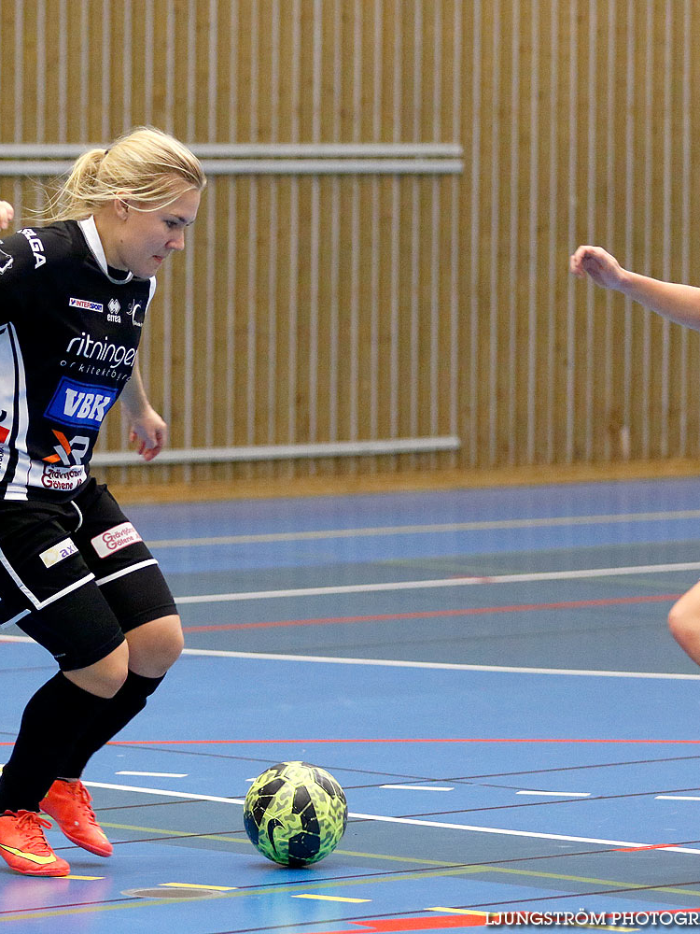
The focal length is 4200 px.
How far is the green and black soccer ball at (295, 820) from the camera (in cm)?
916.4
